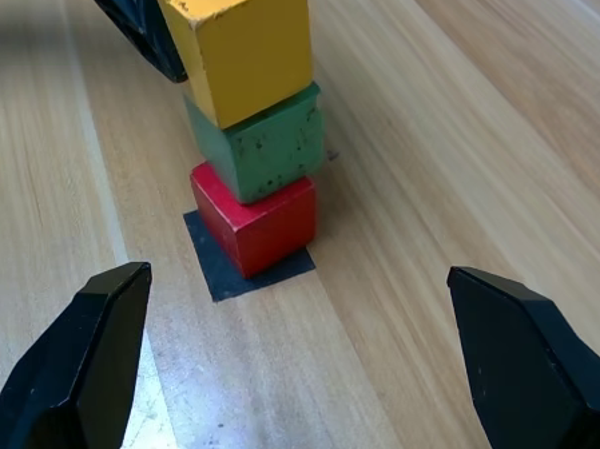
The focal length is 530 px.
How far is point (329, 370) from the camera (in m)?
0.214
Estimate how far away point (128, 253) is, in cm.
25.7
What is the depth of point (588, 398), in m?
0.081
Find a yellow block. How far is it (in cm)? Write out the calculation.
Position in the image: (231, 0)
Edge pixels: (179, 51), (306, 6)
Span in pixels = sqrt((306 - 179)**2 + (51 - 6)**2) = 135 px
Real span ~ 4.3 cm
Distance from the camera = focal length * real span / span in pixels = 530 * 4.3 / 135 = 16.9 cm
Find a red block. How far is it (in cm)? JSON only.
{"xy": [261, 231], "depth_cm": 22.1}
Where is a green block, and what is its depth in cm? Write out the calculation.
Position in the image: (273, 147)
Edge pixels: (202, 152), (323, 138)
Span in pixels = sqrt((323 - 202)**2 + (152 - 138)**2) = 122 px
Real span ~ 4.9 cm
Distance from the camera = focal length * real span / span in pixels = 530 * 4.9 / 122 = 21.3 cm
